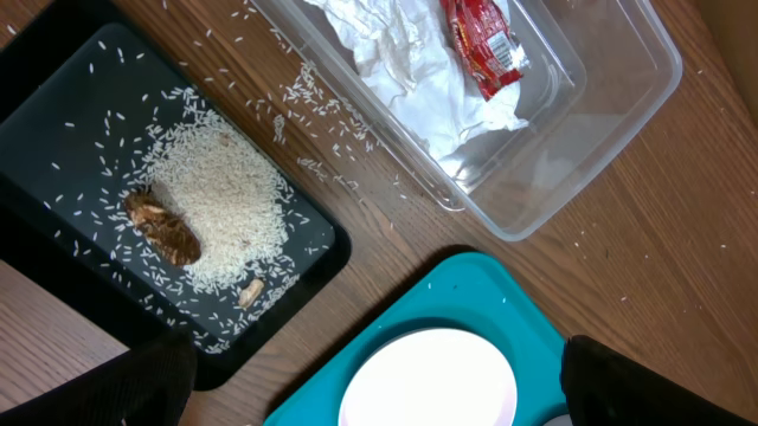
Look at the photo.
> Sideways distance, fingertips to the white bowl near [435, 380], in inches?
Right 2.2 inches
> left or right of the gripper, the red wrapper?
Right
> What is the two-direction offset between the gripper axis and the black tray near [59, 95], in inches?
Left 9.5 inches, up 1.1 inches
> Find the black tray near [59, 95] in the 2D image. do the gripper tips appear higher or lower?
Lower
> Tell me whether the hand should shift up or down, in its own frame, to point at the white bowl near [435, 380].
Down
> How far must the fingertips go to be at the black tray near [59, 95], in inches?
About 13.0 inches
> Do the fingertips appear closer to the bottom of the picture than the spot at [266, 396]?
No
